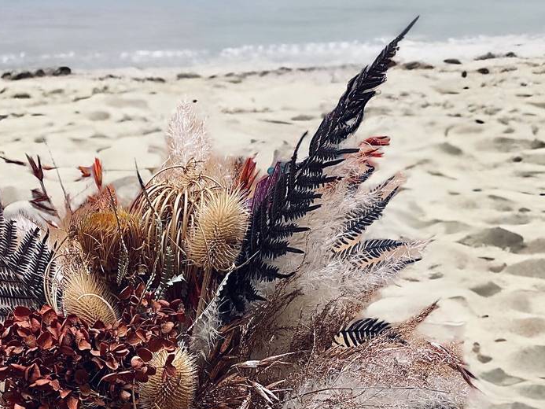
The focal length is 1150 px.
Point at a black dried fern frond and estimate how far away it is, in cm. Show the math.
Pixel: (300, 186)
Edges: (227, 314), (411, 21)
Size in pixels = sqrt((411 - 227)^2 + (314 - 21)^2) = 346 px
True size: about 30.2 cm
Distance = focal length * true size / size in pixels = 1150 * 30.2 / 346 = 100.4 cm
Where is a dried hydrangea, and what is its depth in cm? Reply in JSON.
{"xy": [76, 359], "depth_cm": 93.5}
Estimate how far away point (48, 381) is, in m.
0.92
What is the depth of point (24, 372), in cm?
91.9
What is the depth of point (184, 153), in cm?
117.1
